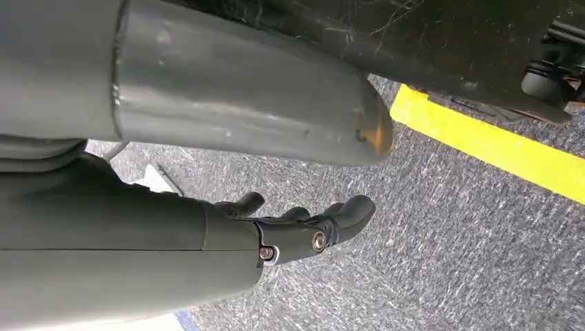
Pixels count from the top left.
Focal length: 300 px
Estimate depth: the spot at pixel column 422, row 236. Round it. about 0.38m
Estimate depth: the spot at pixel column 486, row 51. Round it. about 0.10m
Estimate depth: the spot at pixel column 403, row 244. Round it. about 0.39m
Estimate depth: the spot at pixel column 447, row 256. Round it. about 0.37m
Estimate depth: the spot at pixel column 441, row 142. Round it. about 0.36m
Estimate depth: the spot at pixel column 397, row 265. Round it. about 0.40m
